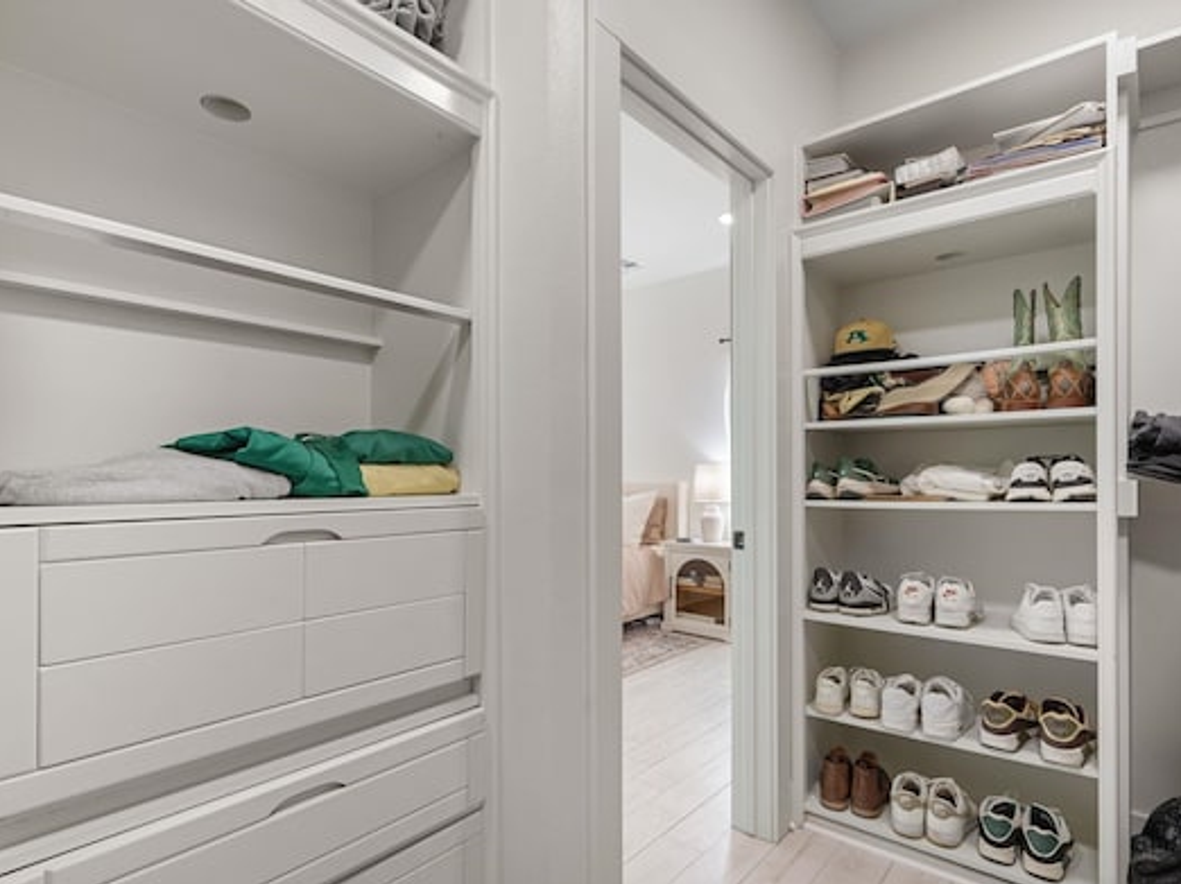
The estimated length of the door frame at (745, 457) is 6.9 ft.
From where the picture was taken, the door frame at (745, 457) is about 6.7 ft away.
